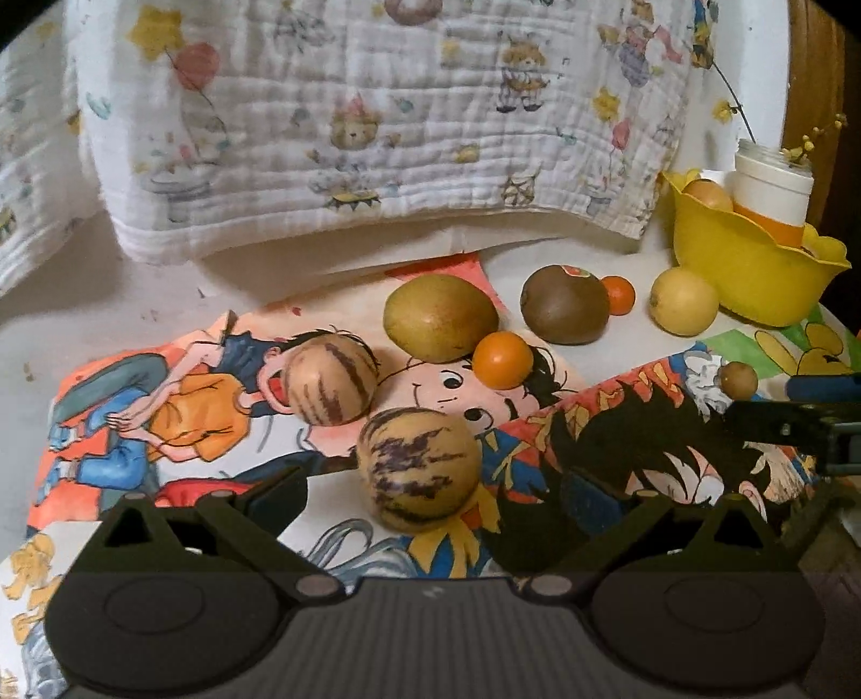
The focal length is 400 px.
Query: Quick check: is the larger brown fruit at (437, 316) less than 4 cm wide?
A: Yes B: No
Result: B: No
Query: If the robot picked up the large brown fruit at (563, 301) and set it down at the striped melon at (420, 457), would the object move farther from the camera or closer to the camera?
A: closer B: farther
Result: A: closer
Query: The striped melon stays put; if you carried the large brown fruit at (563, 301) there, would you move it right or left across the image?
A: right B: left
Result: B: left
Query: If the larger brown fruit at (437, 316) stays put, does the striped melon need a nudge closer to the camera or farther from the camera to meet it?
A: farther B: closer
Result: A: farther
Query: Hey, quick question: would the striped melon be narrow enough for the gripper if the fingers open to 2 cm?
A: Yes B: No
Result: B: No
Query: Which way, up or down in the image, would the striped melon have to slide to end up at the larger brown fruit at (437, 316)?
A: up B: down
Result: A: up
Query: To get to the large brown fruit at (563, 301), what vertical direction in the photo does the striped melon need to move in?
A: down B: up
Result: B: up
